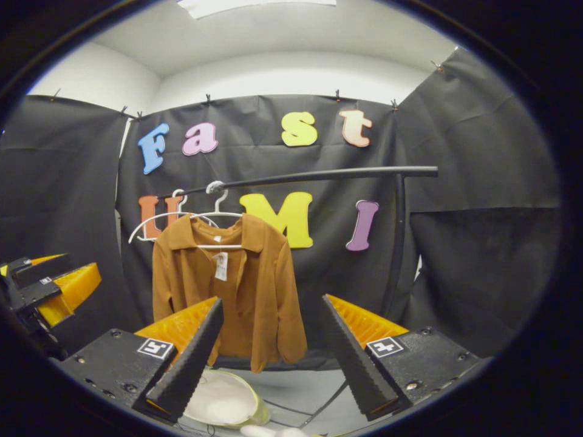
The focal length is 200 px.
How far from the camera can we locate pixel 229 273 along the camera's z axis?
482 mm

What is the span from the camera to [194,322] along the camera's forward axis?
96mm

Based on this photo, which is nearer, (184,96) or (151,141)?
(151,141)

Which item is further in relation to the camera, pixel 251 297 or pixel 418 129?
pixel 418 129

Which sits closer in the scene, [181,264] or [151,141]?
[181,264]

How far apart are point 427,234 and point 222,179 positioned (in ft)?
3.57

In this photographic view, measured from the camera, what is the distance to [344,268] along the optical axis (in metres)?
0.95

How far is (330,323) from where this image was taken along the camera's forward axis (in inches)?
4.62

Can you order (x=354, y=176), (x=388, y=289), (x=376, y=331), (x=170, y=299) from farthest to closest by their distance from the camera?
1. (x=170, y=299)
2. (x=354, y=176)
3. (x=388, y=289)
4. (x=376, y=331)

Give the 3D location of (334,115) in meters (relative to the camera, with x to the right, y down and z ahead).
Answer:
(0.283, -0.710, 1.023)

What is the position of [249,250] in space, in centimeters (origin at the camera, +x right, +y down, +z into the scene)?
(-10.5, 9.4, 48.1)

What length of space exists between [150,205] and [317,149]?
1022mm

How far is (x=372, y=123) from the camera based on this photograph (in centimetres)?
101.9

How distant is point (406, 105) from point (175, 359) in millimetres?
1488

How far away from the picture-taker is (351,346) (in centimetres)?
7.7

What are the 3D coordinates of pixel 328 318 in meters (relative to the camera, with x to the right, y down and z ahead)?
(0.029, 0.081, 0.123)

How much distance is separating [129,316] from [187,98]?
1.82 m

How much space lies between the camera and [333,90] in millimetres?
1088

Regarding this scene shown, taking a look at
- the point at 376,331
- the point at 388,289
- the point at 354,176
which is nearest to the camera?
the point at 376,331

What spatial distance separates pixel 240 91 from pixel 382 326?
158.2 cm

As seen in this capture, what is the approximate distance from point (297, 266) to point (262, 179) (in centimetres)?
64.4

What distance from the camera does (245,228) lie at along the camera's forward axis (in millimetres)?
487

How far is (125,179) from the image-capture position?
2.972 ft
